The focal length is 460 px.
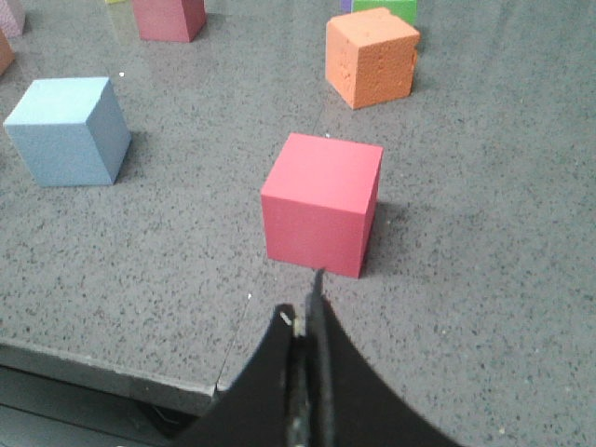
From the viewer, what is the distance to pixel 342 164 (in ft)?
0.912

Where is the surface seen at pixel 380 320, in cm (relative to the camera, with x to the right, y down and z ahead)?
(5.0, 6.4, 27.0)

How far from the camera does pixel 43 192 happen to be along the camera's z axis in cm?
35.8

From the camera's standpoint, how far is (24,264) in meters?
0.309

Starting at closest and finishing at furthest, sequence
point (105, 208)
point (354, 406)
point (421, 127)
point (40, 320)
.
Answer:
point (354, 406) < point (40, 320) < point (105, 208) < point (421, 127)

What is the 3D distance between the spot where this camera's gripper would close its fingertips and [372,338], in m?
0.157

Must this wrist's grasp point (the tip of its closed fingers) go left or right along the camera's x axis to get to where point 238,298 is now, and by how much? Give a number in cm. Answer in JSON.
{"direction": "left", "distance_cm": 3.8}

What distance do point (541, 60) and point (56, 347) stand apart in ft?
1.641

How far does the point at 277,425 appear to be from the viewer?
6.6cm

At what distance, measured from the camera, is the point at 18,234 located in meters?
0.328

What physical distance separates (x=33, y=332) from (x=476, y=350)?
255mm

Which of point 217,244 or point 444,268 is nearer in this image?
point 444,268

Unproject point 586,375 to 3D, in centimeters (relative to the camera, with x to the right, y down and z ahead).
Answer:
(15.4, 8.6, 24.4)

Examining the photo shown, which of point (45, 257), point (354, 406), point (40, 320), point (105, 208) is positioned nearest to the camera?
point (354, 406)

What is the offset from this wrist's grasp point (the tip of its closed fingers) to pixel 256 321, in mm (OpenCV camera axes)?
(-26, 33, 156)

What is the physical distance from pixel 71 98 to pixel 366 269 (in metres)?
0.247

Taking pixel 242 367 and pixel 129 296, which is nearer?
pixel 242 367

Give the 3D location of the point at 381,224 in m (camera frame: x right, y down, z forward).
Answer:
(0.061, 0.009, 0.323)

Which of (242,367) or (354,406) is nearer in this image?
(354,406)

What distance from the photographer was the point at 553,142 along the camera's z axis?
15.02 inches

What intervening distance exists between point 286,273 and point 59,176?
0.641ft

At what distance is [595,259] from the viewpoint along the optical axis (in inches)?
11.69

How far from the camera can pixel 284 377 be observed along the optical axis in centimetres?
8.1

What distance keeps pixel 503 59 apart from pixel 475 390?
369 millimetres

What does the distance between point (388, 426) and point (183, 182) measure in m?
0.316

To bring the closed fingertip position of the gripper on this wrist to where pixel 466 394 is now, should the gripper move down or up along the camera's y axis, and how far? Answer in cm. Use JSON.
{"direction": "down", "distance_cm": 6.2}

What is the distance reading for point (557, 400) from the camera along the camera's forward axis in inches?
9.27
